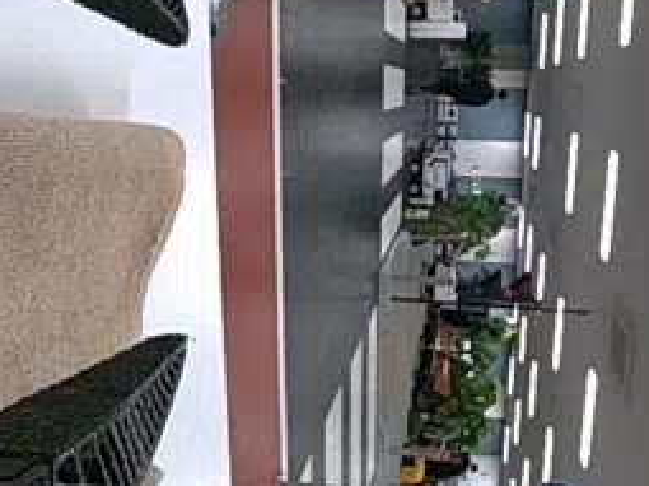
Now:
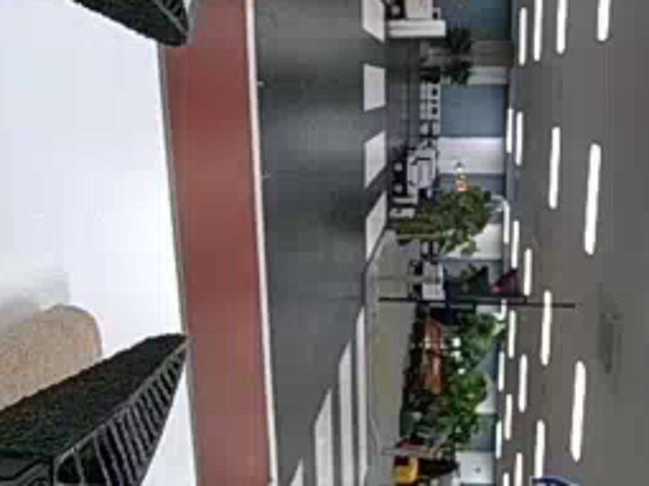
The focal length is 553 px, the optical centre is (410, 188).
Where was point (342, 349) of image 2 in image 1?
[353, 349]
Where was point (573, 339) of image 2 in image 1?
[585, 346]
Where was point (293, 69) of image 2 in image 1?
[315, 69]
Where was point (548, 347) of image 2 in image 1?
[559, 353]
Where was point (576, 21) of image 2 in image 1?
[598, 26]
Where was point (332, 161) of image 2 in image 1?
[350, 161]
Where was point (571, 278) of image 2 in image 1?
[585, 285]
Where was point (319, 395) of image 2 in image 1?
[330, 394]
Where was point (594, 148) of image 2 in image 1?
[612, 155]
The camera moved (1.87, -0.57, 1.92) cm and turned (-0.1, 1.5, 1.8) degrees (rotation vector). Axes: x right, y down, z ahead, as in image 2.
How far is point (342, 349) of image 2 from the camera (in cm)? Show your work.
Same point in image 1: (353, 349)
Lens distortion: small
Without the rotation = (353, 349) rotated by (0.1, -1.5, -1.8) degrees = (343, 350)
Parallax in x = 343 - 342 = 1 px, too small to triangulate
Depth: about 548.0 cm
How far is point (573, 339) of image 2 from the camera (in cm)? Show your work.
Same point in image 1: (585, 346)
Lens distortion: small
Without the rotation = (585, 346) rotated by (0.1, -1.5, -1.8) degrees = (574, 338)
Parallax in x = 574 - 573 = 1 px, too small to triangulate
Depth: about 705.8 cm
